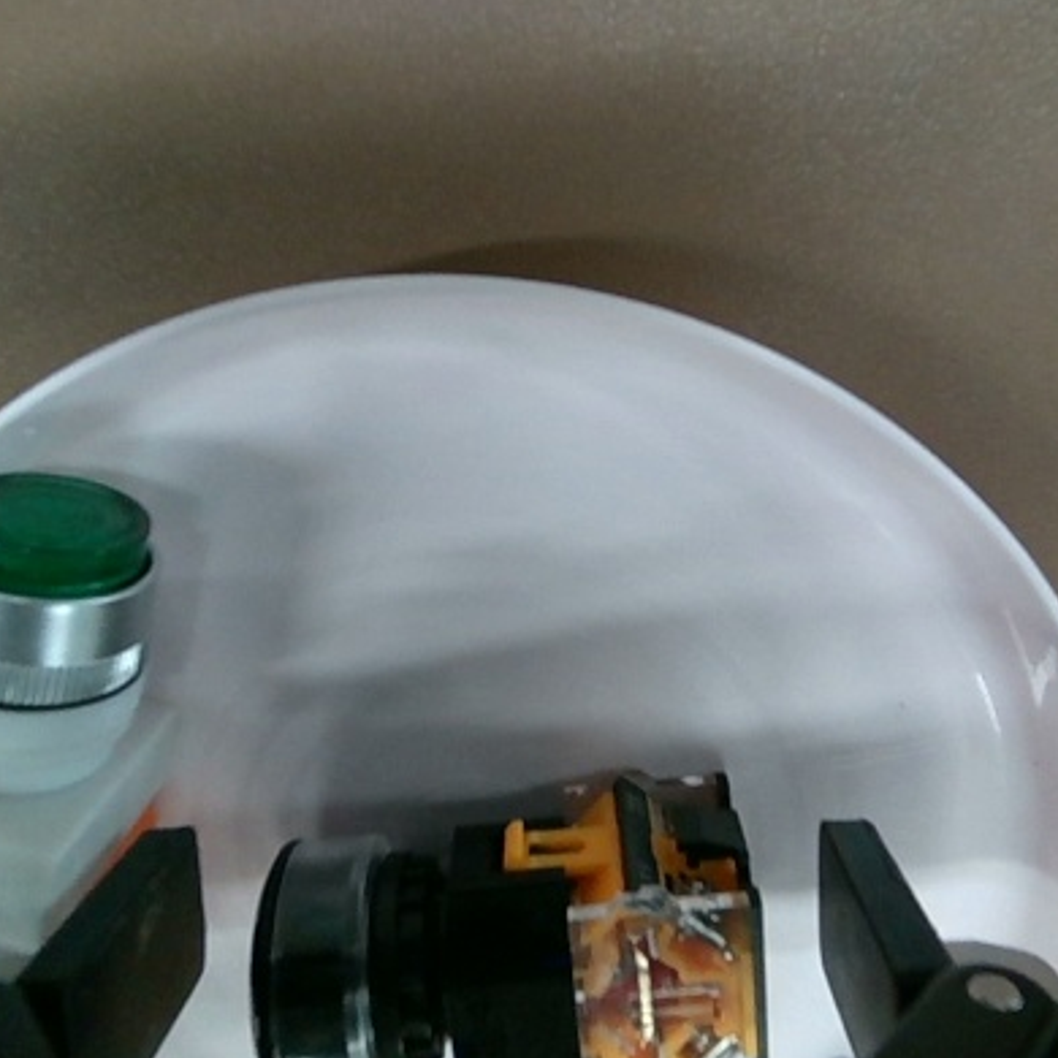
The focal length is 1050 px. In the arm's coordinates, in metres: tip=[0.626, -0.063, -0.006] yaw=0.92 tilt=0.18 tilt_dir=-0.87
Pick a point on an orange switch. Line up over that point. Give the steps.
Orange switch: at (573, 929)
Where the gripper would land: (509, 842)
Offset right in the picture ≈ 0.010 m
Offset up in the picture ≈ 0.004 m
Picture right, in the arm's axes = (cos(yaw), sin(yaw)) = (cos(0.92), sin(0.92)) = (0.606, 0.796)
Picture up, in the arm's axes = (-sin(yaw), cos(yaw)) = (-0.796, 0.606)
Move = offset right × picture right + offset up × picture up = 0.010 × (0.606, 0.796) + 0.004 × (-0.796, 0.606) = (0.003, 0.010) m
New position = tip + move = (0.626, -0.063) + (0.003, 0.010) = (0.629, -0.053) m
Distance to move = √(0.003² + 0.010²) = 0.010 m
Lined up already (within 0.02 m)? 0.010 < 0.02, so yes
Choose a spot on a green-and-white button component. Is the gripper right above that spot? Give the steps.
Green-and-white button component: at (6, 703)
Where the gripper would land: (509, 842)
Offset right in the picture ≈ -0.057 m
Offset up in the picture ≈ 0.041 m
Picture right, in the arm's axes = (cos(yaw), sin(yaw)) = (cos(0.92), sin(0.92)) = (0.606, 0.796)
Picture up, in the arm's axes = (-sin(yaw), cos(yaw)) = (-0.796, 0.606)
Move = offset right × picture right + offset up × picture up = -0.057 × (0.606, 0.796) + 0.041 × (-0.796, 0.606) = (-0.067, -0.021) m
New position = tip + move = (0.626, -0.063) + (-0.067, -0.021) = (0.559, -0.084) m
Distance to move = √((-0.067)² + (-0.021)²) = 0.070 m
Lined up (within 0.02 m)? 0.070 ≥ 0.02, so no
